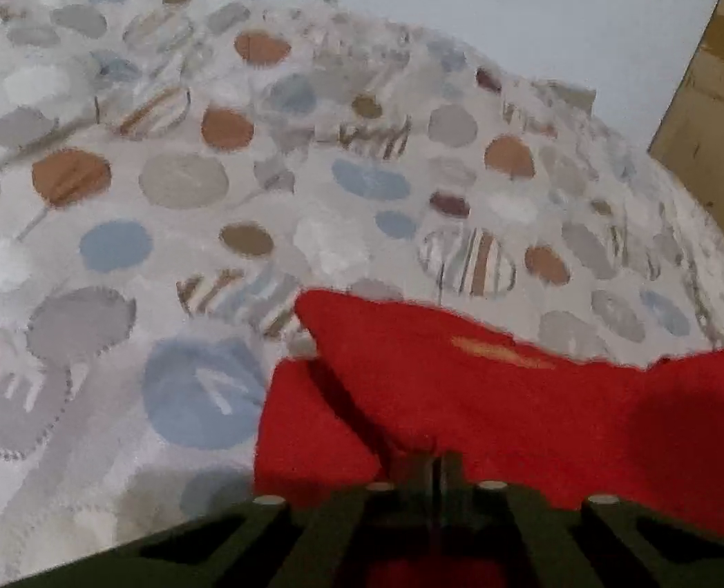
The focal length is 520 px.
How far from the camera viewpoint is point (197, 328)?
0.240 m

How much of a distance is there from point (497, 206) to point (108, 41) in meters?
0.444

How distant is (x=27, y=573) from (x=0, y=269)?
0.642ft

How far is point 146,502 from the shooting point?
0.584 feet

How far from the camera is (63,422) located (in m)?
0.184

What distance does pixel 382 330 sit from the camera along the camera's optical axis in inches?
9.46

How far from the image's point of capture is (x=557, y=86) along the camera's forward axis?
3.829 feet

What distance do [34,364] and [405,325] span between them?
17.8 centimetres

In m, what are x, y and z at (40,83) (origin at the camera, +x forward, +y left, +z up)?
(0.346, 0.278, 0.182)

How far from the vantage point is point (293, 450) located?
19.5 centimetres

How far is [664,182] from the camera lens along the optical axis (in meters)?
0.671

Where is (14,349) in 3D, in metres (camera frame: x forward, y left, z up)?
(0.227, 0.188, -0.024)

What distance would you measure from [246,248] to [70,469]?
190 millimetres

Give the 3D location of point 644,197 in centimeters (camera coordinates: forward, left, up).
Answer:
(60.8, -37.5, 13.9)

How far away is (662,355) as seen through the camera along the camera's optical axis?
0.378m

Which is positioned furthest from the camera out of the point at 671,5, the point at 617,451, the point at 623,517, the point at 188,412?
the point at 671,5

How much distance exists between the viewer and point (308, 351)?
10.57 inches

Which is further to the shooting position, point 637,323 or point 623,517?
point 637,323

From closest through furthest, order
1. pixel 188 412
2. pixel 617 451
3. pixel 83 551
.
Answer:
pixel 83 551
pixel 188 412
pixel 617 451

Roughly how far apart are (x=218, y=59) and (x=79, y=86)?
0.153 meters

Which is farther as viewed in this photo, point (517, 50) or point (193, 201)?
point (517, 50)

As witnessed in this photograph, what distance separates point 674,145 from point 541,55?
1.631 ft
